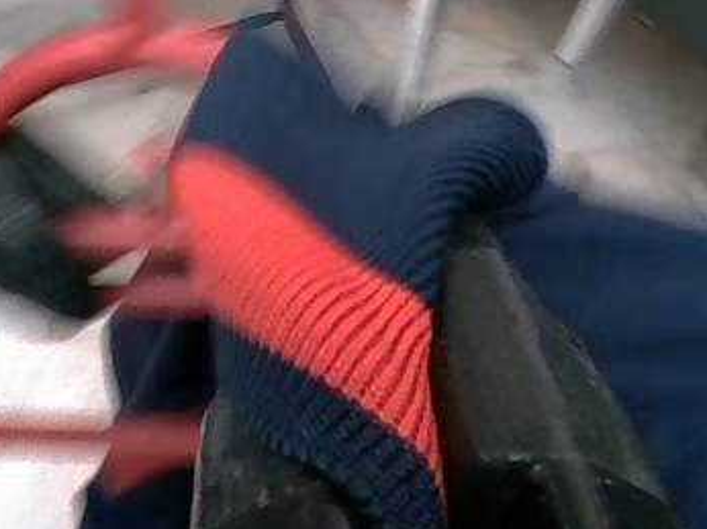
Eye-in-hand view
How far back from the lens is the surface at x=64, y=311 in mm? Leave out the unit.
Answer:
146
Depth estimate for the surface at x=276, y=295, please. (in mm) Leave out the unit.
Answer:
64
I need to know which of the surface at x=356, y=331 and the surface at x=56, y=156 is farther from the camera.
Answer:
surface at x=56, y=156
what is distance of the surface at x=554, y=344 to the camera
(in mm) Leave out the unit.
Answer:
66
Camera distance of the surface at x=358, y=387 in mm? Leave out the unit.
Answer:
59
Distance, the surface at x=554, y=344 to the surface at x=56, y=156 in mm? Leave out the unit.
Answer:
120
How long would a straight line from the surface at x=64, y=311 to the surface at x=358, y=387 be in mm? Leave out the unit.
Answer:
102
